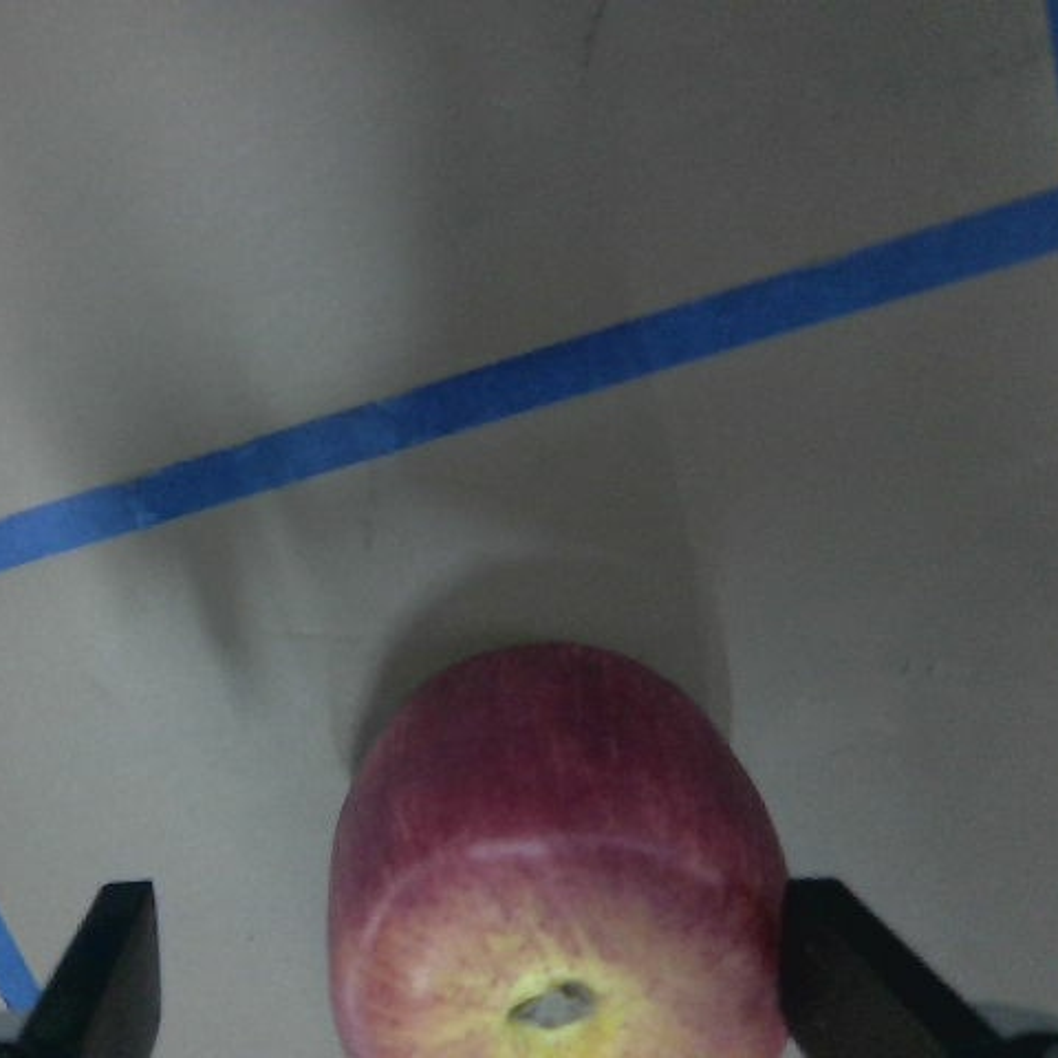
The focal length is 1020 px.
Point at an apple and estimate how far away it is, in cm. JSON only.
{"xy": [560, 876], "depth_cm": 14.2}
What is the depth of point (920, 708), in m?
0.19
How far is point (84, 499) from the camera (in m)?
0.18
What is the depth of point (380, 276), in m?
0.17
